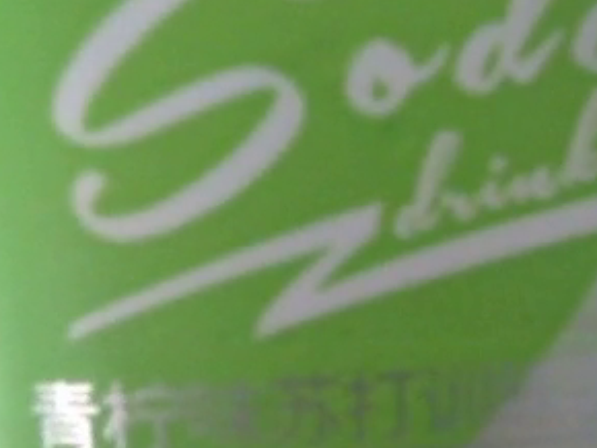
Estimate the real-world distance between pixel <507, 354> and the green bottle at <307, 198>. 17 millimeters.
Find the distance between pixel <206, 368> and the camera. 54 millimeters.
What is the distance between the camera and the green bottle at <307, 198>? 54 millimeters.
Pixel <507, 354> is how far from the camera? 54 millimeters.
